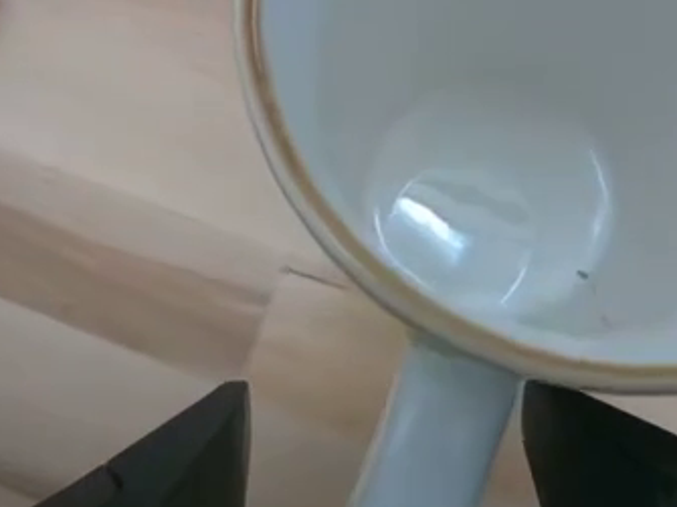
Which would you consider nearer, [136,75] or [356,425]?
[356,425]

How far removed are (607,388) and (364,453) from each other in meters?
0.122

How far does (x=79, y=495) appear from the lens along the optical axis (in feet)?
0.215

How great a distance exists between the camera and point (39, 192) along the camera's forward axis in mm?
203

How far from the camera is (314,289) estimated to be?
0.193m

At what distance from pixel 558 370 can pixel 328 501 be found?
129 mm

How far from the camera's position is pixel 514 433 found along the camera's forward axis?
0.598 ft

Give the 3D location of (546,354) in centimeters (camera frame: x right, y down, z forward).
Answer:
(2.3, 1.1, 7.2)

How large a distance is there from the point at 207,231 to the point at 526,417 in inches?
4.77

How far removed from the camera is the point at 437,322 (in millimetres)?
72

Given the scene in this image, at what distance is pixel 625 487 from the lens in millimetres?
74

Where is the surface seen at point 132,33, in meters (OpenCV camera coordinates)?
(-0.065, -0.069, 0.209)

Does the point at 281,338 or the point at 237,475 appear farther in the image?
the point at 281,338

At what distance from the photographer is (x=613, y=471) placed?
7.7 cm

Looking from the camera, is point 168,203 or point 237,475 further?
point 168,203

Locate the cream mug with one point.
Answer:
(625,126)

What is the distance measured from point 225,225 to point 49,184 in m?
0.058

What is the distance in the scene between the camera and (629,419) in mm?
86
